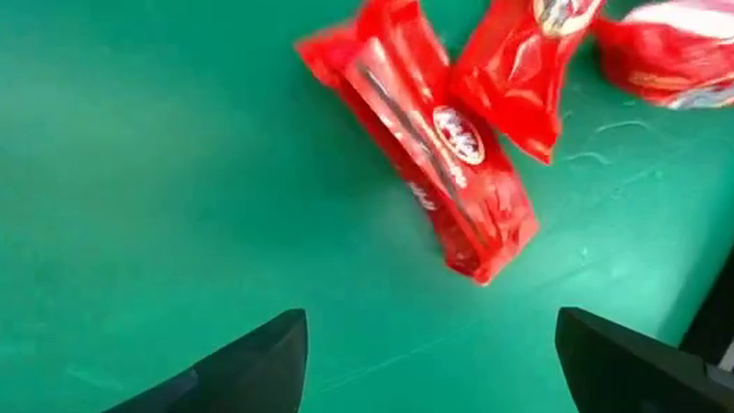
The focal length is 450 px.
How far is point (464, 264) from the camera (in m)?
0.152
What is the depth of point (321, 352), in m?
0.167
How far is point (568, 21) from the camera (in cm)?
12.4
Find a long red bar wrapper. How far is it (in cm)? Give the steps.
Position in the image: (507, 78)
Endpoints: (466, 47), (562, 78)
Apparent size = sqrt((562 - 466)^2 + (78 - 47)^2) = 101 px
True size: about 2.9 cm
Depth = focal length * true size / apparent size = 450 * 2.9 / 101 = 12.9 cm
